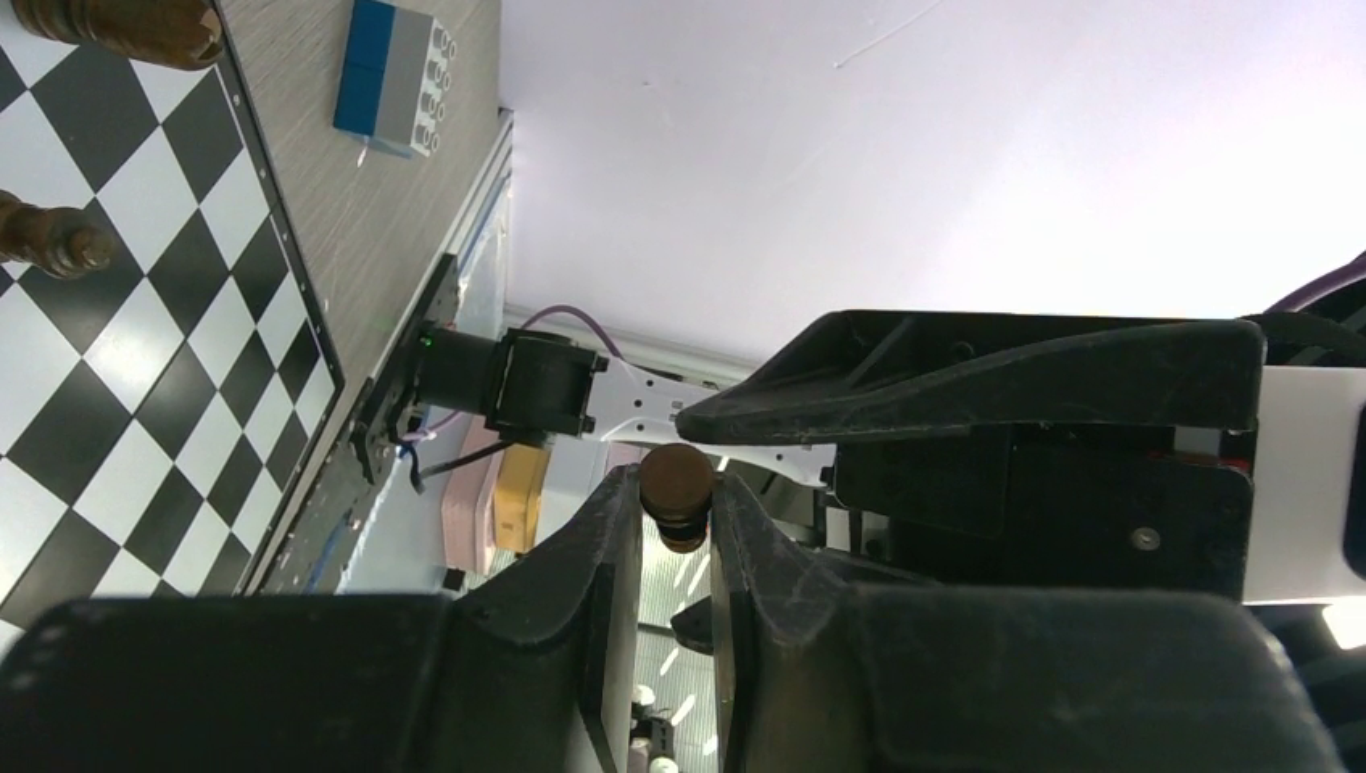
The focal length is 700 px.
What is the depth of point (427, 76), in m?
0.35
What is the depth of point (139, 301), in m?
0.21
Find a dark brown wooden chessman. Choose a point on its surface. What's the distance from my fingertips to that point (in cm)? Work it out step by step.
Where the fingertips would meet: at (667, 474), depth: about 14.9 cm
Dark brown wooden chessman: at (53, 240), depth: about 12.1 cm
Forward = object depth - fingertip depth = 12.1 - 14.9 = -2.8 cm
Right of the fingertips: about -10.7 cm
Down from the fingertips: about -4.4 cm
Distance = sqrt(forward^2 + right^2 + down^2) = sqrt((-2.8)^2 + (-10.7)^2 + (-4.4)^2) = 11.9 cm
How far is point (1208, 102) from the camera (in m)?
0.65
